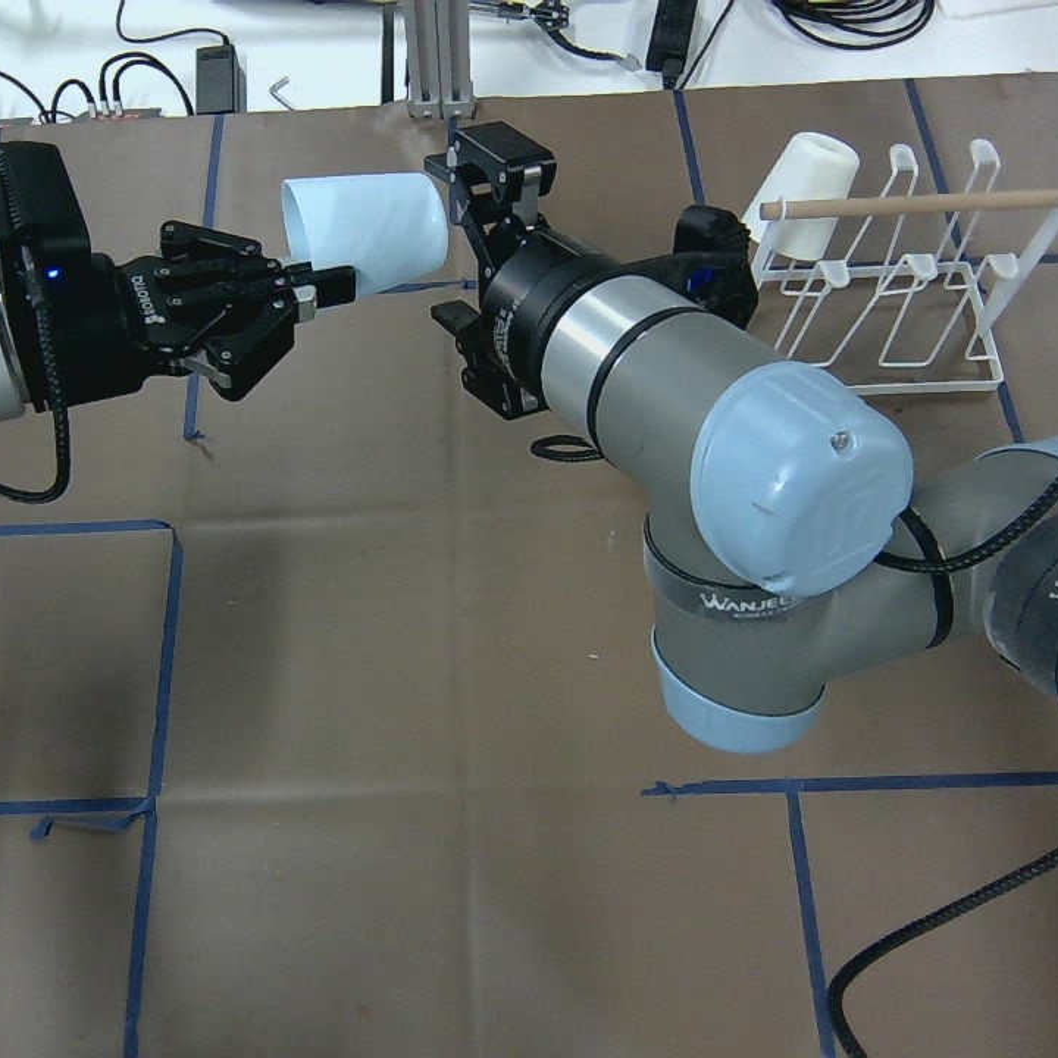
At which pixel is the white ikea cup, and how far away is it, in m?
(813, 166), 0.819 m
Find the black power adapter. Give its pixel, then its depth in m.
(219, 78), 1.207 m
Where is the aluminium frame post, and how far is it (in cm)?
(440, 85), 103.4 cm
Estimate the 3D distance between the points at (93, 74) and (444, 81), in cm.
46.3
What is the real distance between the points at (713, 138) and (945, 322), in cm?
30.7
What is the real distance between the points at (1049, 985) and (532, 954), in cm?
35.9
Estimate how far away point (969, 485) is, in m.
0.443
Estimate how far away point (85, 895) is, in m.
0.774
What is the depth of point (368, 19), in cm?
123.9
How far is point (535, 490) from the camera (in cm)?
89.3
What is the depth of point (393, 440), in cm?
91.6
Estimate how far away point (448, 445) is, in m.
0.910
